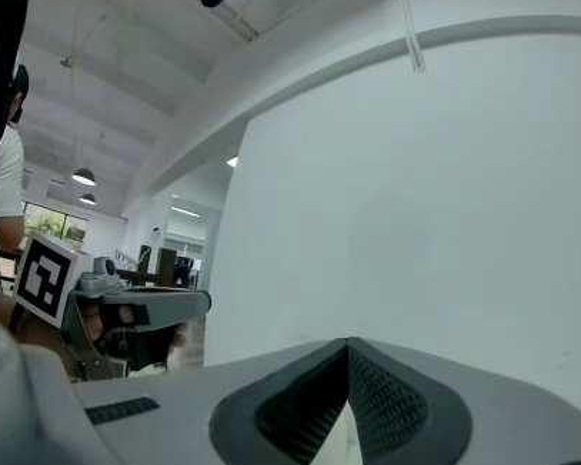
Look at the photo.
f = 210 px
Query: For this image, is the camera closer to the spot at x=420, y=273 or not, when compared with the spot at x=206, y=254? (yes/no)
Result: Yes
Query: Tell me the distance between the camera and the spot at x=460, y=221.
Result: 39.7 cm
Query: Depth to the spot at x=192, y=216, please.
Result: 518.0 cm
